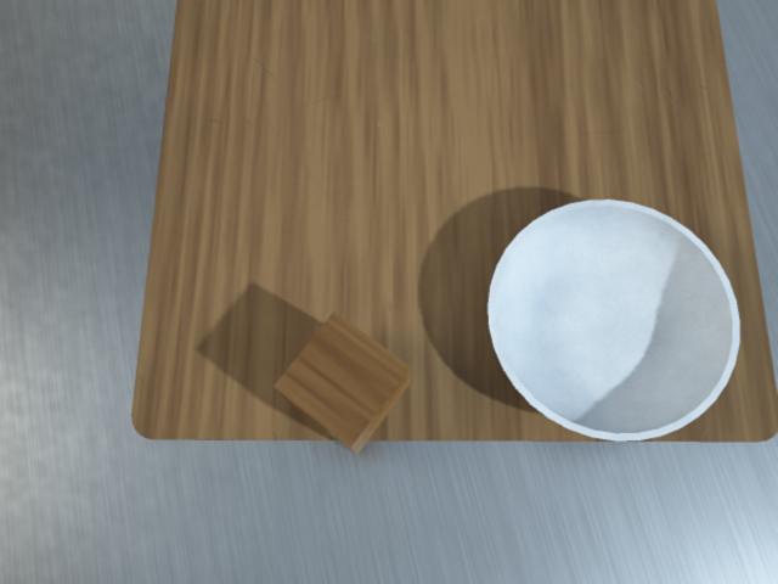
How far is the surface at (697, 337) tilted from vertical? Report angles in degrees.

45 degrees

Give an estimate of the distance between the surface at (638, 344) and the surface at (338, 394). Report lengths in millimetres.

142 mm

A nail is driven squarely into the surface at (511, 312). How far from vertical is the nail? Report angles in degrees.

43 degrees

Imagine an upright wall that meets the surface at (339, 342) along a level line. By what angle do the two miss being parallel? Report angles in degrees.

90 degrees

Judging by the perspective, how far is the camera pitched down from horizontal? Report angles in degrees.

73 degrees

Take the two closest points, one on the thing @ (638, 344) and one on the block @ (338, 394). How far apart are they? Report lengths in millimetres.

37 mm

